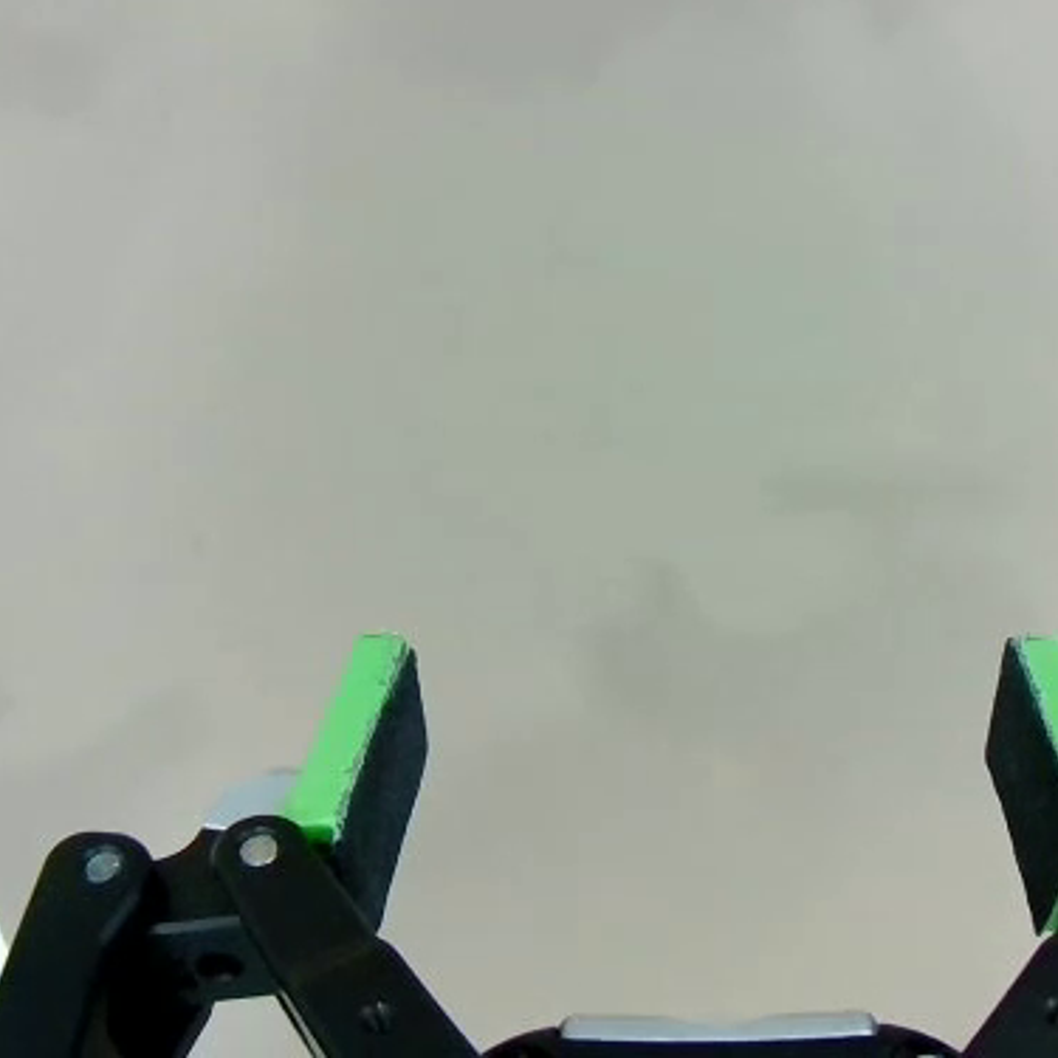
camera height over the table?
33.5 centimeters

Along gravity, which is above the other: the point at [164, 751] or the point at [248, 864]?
the point at [248, 864]

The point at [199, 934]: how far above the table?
24.2 centimeters

